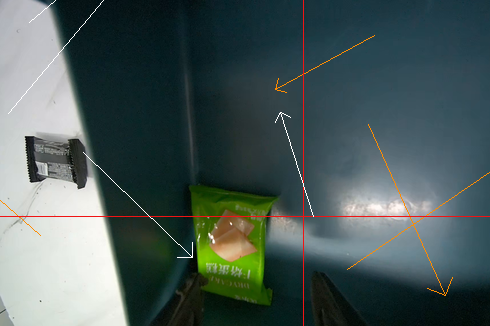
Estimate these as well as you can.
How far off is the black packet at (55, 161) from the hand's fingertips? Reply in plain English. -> Approximately 10.3 inches.
